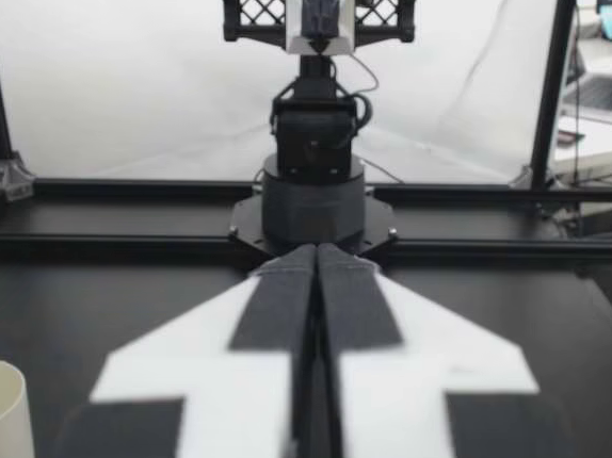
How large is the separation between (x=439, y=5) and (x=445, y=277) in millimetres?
354

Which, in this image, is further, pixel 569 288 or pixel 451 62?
pixel 451 62

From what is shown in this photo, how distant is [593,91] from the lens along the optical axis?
124.3cm

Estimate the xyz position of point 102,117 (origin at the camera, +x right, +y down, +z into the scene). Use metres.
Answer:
(-0.252, -0.139, 0.852)

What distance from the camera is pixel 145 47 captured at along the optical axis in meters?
0.818

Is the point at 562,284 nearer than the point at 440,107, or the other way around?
the point at 562,284

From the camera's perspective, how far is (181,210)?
0.805 metres

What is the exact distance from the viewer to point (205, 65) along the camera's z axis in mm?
833

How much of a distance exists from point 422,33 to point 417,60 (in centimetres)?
3.3

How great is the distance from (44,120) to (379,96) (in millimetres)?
418

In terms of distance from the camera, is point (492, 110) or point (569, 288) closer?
point (569, 288)

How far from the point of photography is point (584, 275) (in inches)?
26.50

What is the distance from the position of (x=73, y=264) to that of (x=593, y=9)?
1275 mm

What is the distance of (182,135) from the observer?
34.26 inches

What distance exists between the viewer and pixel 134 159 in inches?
34.59

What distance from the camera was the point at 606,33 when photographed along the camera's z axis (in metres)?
1.458

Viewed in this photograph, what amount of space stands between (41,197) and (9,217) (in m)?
0.059

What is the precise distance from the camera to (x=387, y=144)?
89.7 centimetres

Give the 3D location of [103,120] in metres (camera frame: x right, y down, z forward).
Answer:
(-0.251, -0.135, 0.854)

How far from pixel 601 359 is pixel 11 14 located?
72.0 centimetres

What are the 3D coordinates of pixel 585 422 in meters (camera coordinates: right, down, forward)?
(0.201, 0.139, 0.482)
